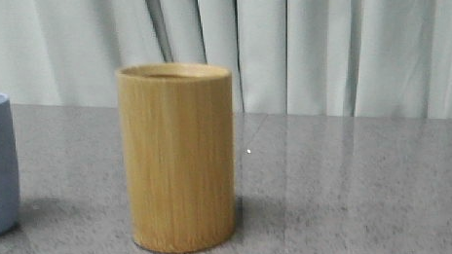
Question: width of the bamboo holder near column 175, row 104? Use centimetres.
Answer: 7.8 cm

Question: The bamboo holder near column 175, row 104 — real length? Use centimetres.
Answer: 14.8 cm

